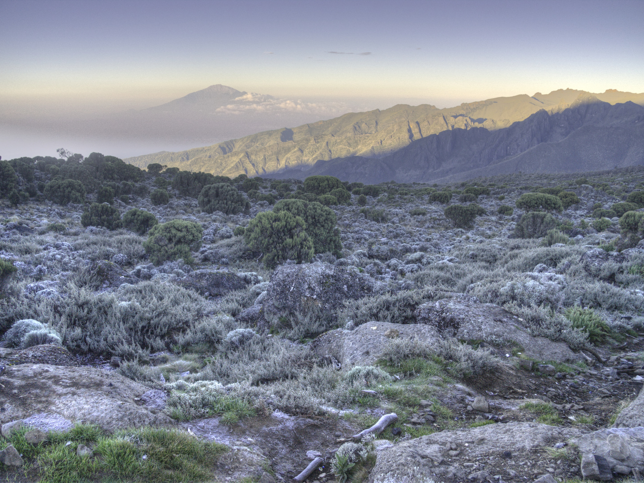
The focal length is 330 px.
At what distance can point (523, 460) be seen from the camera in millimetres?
2509

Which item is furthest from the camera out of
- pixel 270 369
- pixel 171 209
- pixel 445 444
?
pixel 171 209

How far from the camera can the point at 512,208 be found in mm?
28670

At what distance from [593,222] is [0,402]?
25.1m

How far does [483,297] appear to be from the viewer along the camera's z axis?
7.80m

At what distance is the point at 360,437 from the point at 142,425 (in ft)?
6.35

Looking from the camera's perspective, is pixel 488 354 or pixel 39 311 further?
pixel 39 311

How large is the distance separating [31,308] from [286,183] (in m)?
43.9

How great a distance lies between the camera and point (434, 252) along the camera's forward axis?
644 inches

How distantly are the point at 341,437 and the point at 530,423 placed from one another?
173cm

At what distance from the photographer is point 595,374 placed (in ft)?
16.1

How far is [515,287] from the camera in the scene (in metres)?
7.63

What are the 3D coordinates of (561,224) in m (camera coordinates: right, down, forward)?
(12.91, -0.90, 18.06)

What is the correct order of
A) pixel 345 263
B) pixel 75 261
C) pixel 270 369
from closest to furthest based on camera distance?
pixel 270 369 → pixel 75 261 → pixel 345 263

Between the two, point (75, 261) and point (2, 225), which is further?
point (2, 225)

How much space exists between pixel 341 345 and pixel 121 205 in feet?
88.2

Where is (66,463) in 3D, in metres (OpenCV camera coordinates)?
(-1.70, 1.47, 2.21)

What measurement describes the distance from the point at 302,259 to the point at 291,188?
2845 cm

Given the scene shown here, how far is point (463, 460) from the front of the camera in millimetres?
2564

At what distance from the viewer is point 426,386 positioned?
163 inches

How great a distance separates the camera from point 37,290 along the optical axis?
736 centimetres

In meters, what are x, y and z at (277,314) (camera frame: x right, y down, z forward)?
(-1.01, 1.65, 7.54)
